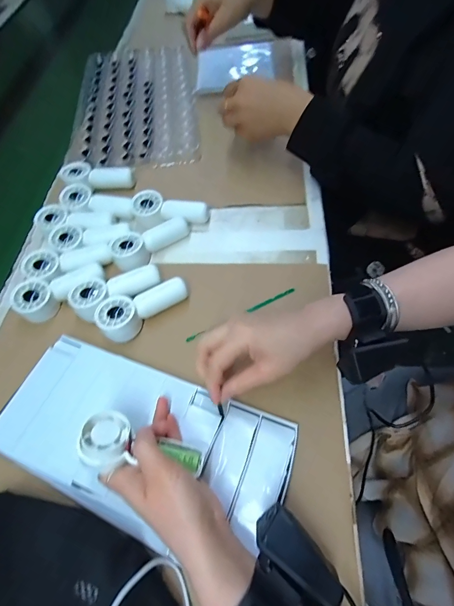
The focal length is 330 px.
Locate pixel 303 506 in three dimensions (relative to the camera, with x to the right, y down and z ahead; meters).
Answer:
(0.069, 0.184, 0.295)

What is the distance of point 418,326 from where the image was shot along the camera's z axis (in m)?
0.341

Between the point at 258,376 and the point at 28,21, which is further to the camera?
the point at 28,21

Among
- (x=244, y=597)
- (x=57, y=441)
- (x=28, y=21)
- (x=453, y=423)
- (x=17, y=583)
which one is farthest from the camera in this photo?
(x=28, y=21)

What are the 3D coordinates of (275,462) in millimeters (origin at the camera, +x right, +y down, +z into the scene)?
(46, 152, 312)

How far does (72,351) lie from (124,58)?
27.63 inches

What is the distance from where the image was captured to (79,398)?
35.3 centimetres

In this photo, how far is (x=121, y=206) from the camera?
0.487 metres

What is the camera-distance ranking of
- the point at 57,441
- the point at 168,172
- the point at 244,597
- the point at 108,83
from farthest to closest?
1. the point at 108,83
2. the point at 168,172
3. the point at 57,441
4. the point at 244,597

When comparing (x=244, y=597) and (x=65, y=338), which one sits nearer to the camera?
(x=244, y=597)

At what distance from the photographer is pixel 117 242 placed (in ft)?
1.449

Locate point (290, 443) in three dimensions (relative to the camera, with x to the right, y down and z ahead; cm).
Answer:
(6.2, 13.8, 32.0)

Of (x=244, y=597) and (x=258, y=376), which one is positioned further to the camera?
(x=258, y=376)

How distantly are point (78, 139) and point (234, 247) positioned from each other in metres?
0.385

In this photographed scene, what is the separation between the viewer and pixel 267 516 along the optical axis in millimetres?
254

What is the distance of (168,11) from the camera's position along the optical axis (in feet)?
2.792

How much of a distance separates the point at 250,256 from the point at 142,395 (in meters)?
0.226

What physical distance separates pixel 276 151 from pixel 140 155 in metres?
0.231

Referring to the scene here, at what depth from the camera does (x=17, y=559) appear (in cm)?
27.1

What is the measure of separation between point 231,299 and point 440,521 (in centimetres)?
31.9

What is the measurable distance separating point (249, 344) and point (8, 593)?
26.3 centimetres

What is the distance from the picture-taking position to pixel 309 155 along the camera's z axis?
1.558ft

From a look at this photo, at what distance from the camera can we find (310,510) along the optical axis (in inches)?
11.55
